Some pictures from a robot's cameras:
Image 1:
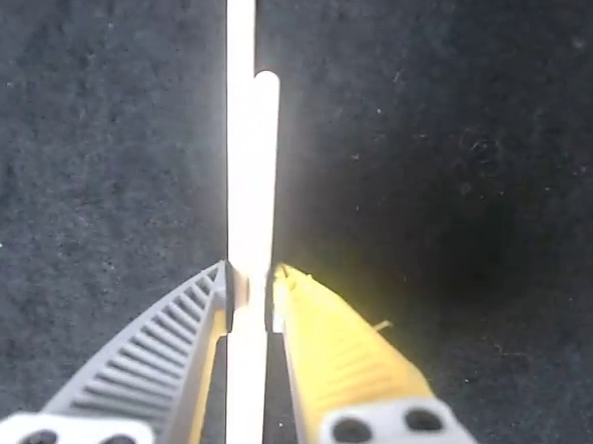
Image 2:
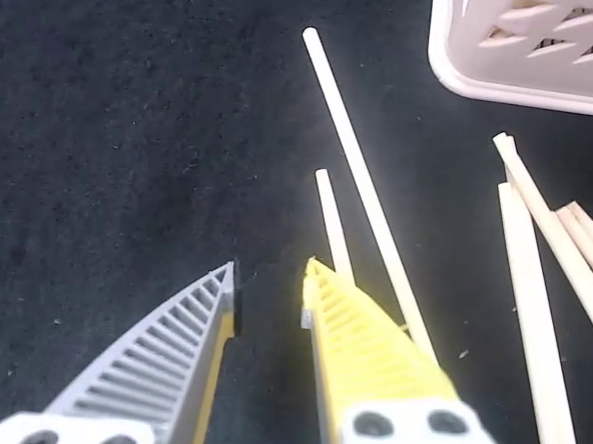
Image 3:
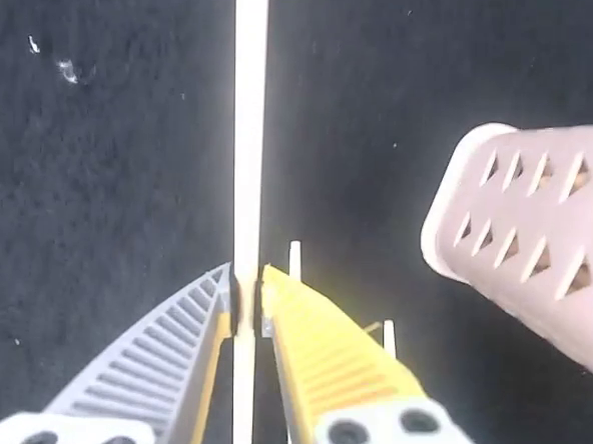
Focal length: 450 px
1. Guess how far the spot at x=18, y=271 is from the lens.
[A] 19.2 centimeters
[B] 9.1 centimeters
[A] 19.2 centimeters
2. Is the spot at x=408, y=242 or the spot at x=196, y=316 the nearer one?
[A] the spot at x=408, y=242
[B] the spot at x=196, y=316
[B] the spot at x=196, y=316
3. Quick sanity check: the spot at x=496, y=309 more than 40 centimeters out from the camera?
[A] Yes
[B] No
[B] No
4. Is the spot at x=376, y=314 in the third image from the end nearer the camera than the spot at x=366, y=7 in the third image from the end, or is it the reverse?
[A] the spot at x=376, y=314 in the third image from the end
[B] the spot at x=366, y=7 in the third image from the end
[B] the spot at x=366, y=7 in the third image from the end
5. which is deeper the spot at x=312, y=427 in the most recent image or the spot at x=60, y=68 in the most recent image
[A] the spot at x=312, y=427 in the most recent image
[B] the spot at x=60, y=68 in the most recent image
[B] the spot at x=60, y=68 in the most recent image
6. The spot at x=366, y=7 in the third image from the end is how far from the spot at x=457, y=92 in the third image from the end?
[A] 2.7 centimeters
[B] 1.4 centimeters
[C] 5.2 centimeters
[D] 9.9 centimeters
[A] 2.7 centimeters
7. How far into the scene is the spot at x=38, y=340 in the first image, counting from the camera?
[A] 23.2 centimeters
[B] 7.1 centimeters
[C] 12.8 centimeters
[C] 12.8 centimeters
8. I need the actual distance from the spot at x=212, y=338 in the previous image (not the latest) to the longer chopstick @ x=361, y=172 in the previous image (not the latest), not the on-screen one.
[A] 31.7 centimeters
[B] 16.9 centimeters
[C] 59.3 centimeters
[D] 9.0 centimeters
[D] 9.0 centimeters
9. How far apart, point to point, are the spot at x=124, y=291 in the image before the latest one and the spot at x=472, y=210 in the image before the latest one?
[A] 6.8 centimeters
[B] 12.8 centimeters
[B] 12.8 centimeters
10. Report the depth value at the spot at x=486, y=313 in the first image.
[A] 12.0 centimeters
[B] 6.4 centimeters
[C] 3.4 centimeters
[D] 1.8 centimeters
[A] 12.0 centimeters
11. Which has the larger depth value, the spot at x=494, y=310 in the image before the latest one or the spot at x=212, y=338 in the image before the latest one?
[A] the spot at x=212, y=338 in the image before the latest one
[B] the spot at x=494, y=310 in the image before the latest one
[B] the spot at x=494, y=310 in the image before the latest one
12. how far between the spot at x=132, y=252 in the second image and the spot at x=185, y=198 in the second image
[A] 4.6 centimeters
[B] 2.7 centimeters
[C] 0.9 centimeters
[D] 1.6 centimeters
[B] 2.7 centimeters
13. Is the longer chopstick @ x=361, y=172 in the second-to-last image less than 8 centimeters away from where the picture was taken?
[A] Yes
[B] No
[B] No
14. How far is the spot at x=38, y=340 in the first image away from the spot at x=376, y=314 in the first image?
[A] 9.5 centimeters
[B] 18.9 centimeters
[A] 9.5 centimeters
